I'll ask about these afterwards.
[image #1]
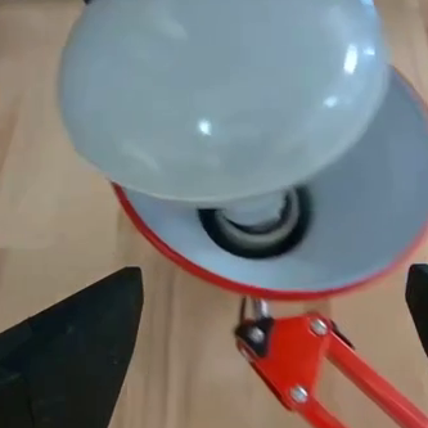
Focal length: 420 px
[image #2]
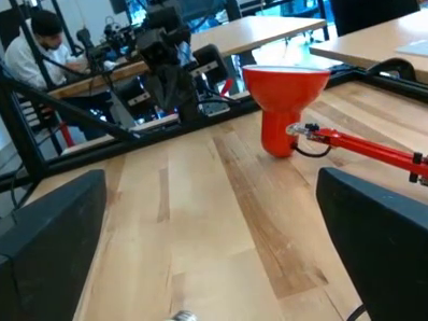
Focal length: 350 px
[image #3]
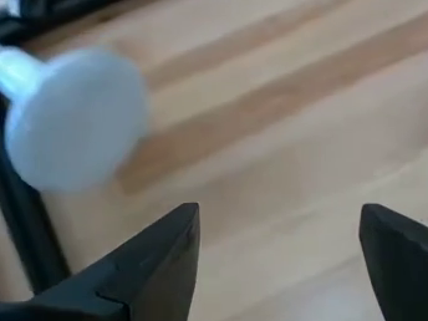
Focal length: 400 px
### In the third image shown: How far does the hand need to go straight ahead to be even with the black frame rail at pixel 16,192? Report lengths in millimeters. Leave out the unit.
148

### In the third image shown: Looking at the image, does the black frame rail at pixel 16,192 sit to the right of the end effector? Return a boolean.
false

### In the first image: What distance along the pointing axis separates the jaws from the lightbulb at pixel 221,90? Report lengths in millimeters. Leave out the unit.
16

